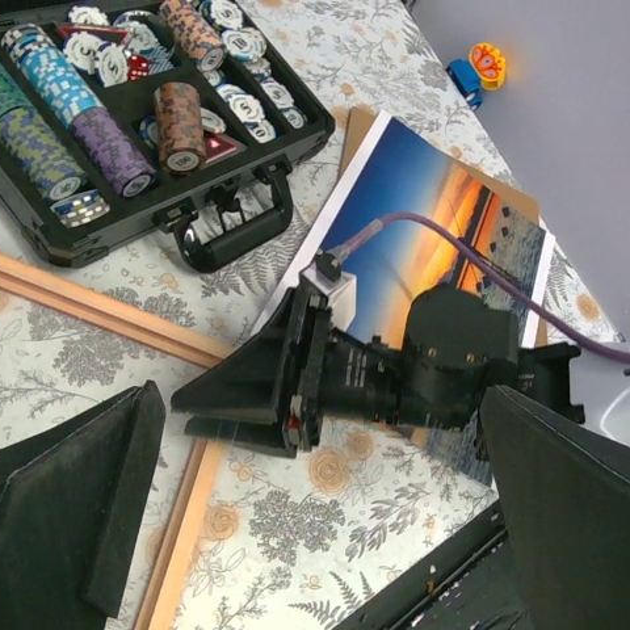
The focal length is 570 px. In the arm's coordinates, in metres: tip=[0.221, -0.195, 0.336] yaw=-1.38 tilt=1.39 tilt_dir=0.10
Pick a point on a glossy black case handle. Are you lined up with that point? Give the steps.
Glossy black case handle: at (213, 255)
Where the gripper would land if it went straight down: (128, 537)
Error right in the picture ≈ 0.031 m
Error up in the picture ≈ 0.240 m
Picture right, in the arm's axes = (cos(yaw), sin(yaw)) = (cos(-1.38), sin(-1.38)) = (0.190, -0.982)
Picture up, in the arm's axes = (-sin(yaw), cos(yaw)) = (0.982, 0.190)
Move = error right * picture right + error up * picture up = 0.031 * (0.190, -0.982) + 0.240 * (0.982, 0.190) = (0.242, 0.015) m
New position = tip + move = (0.221, -0.195) + (0.242, 0.015) = (0.463, -0.180) m
Distance to move = sqrt(0.242^2 + 0.015^2) = 0.242 m
Lined up (within 0.02 m)? 0.242 >= 0.02, so no
